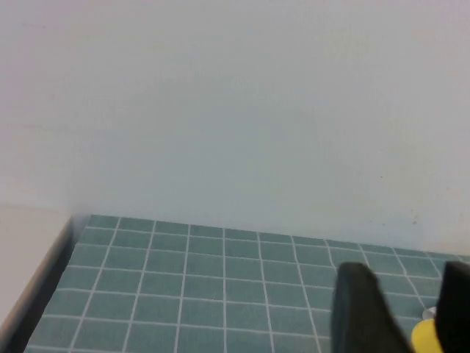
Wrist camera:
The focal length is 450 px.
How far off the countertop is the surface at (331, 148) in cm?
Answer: 13.8 cm
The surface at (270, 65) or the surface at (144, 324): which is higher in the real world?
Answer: the surface at (270, 65)
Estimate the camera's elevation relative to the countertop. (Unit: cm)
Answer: 34.2 cm
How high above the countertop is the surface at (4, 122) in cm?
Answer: 12.5 cm
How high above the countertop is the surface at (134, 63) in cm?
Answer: 21.7 cm
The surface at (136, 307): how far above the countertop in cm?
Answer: 0.0 cm
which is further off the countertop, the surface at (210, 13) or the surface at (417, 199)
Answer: the surface at (210, 13)
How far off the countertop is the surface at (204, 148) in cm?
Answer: 11.9 cm
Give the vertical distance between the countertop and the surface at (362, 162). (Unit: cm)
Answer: 12.2 cm
